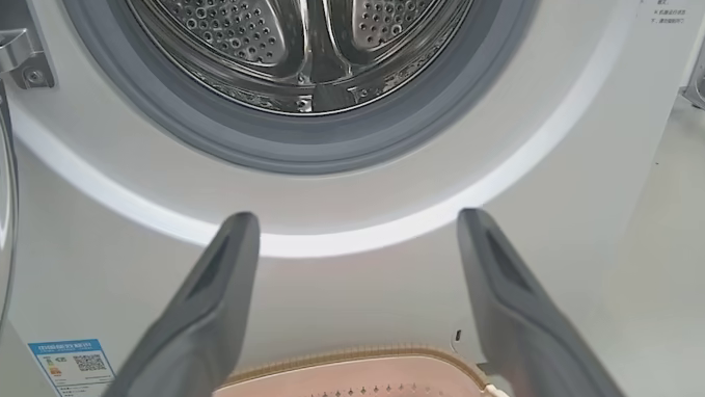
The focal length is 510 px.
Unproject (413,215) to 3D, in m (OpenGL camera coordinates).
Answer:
(0.053, -0.016, -0.436)

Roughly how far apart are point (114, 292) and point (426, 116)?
29.8 centimetres

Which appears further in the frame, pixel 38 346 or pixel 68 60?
pixel 38 346

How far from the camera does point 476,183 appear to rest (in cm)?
42.5

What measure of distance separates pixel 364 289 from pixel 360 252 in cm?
4.6

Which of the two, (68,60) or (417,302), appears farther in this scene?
(417,302)

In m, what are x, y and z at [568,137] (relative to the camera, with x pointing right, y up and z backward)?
(0.169, 0.047, -0.391)

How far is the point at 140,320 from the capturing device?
453 mm

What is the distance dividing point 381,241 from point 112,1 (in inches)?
10.64

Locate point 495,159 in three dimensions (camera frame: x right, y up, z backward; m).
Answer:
(0.119, 0.031, -0.415)

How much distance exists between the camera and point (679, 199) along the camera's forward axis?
0.87m

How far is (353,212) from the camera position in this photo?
43.0cm

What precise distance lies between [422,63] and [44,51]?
267 mm

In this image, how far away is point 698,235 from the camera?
0.79 m

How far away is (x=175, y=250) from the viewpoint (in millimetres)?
408

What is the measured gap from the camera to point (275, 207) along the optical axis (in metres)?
0.42

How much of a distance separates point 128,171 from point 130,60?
3.57 inches

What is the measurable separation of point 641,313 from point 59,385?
0.69m

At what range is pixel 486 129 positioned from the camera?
0.40 metres

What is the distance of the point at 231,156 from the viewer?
15.07 inches
